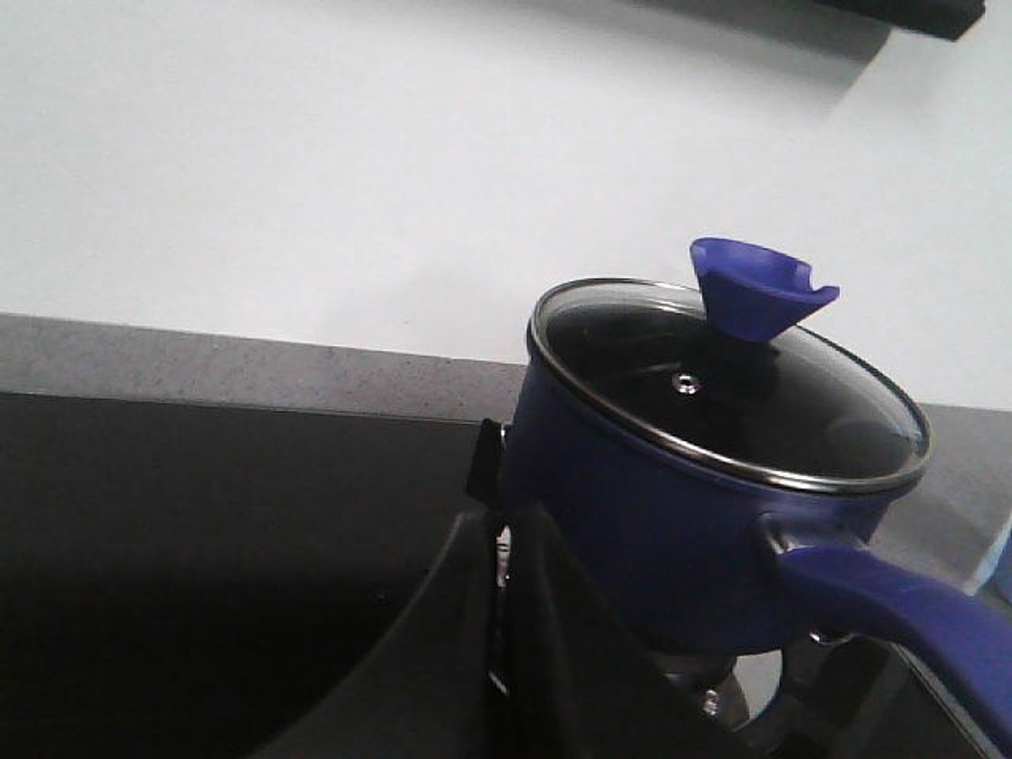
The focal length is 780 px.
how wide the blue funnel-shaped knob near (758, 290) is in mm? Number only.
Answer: 45
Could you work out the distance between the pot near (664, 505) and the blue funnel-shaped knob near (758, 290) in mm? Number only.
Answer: 86
